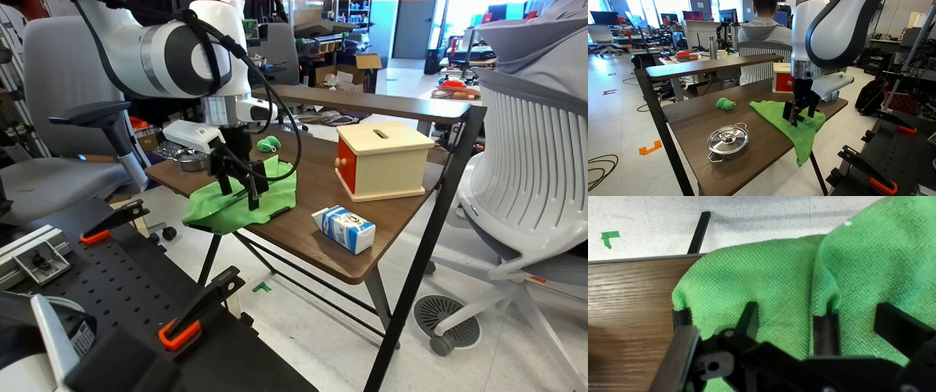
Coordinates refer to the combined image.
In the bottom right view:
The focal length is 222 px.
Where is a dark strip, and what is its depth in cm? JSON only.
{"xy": [826, 334], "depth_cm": 14.3}
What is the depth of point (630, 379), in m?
0.192
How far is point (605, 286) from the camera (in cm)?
16.9
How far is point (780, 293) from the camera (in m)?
0.152
